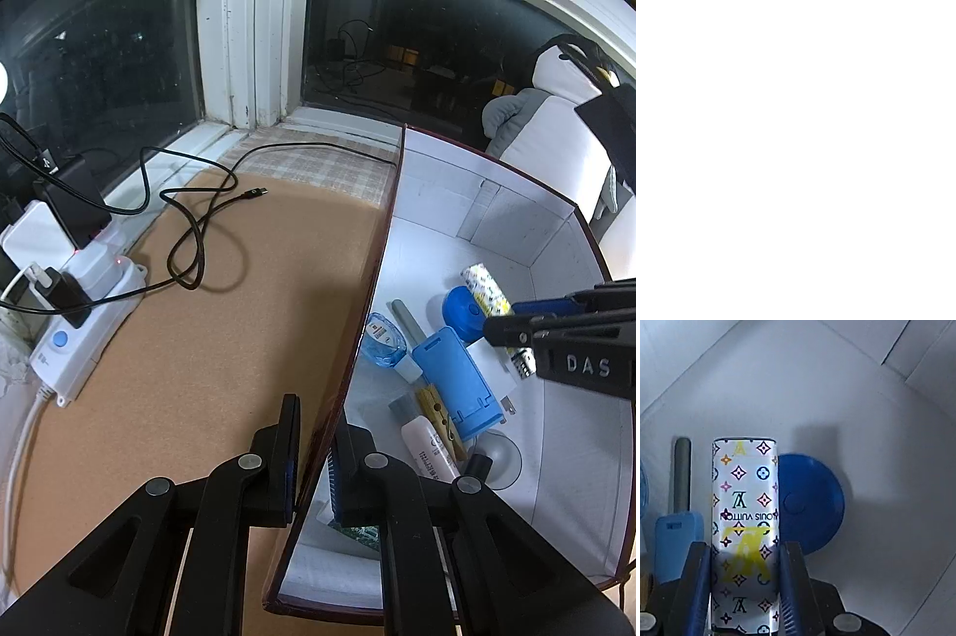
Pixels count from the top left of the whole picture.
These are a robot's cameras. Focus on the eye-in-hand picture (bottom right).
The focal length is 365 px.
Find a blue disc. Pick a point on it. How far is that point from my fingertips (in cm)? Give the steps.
Where the fingertips would meet: pixel (747, 559), depth: about 12.9 cm
Blue disc: pixel (810, 501), depth: about 17.0 cm
Forward = object depth - fingertip depth = 17.0 - 12.9 = 4.1 cm
Right of the fingertips: about 3.0 cm
Down from the fingertips: about -1.6 cm
Distance = sqrt(forward^2 + right^2 + down^2) = sqrt(4.1^2 + 3.0^2 + (-1.6)^2) = 5.3 cm
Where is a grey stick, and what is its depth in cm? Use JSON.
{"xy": [681, 472], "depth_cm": 18.7}
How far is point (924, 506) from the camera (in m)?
0.181
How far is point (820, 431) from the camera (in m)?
0.194
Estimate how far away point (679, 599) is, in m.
0.089
